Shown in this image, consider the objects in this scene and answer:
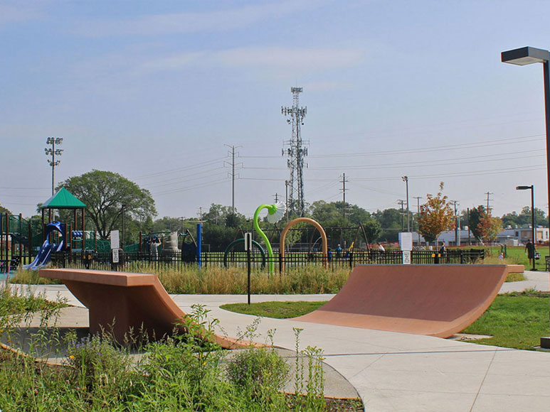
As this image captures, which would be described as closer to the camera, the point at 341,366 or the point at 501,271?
the point at 341,366

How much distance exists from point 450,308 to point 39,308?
739 cm

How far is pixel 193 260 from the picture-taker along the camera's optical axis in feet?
68.8

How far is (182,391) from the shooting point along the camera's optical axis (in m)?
4.21

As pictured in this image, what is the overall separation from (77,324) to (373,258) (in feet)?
47.8

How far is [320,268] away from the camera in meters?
18.4

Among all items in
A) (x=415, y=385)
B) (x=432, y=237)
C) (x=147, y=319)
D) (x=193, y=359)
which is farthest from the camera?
(x=432, y=237)

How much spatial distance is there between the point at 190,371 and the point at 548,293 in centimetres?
1379

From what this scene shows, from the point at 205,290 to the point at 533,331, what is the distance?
10279 millimetres

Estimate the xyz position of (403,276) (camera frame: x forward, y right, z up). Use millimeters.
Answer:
(10321, 2264, -1245)

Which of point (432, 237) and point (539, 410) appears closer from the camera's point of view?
point (539, 410)

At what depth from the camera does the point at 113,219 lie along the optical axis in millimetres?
74025

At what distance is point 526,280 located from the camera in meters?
22.5

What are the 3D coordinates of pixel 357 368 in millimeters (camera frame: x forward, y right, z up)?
(6339, 890, -1754)

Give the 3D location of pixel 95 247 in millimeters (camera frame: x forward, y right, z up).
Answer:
(32792, -9958, -2315)

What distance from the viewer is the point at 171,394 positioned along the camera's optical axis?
4129mm

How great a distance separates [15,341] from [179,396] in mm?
4227

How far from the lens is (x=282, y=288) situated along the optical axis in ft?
57.1

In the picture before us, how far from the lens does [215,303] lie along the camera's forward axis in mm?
13976

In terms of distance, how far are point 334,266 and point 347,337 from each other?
40.3 ft

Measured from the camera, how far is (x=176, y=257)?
69.4ft

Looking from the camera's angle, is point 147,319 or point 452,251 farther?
point 452,251

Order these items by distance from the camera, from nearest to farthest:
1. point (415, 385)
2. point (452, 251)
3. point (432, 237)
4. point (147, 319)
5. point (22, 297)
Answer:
point (415, 385) → point (147, 319) → point (22, 297) → point (452, 251) → point (432, 237)
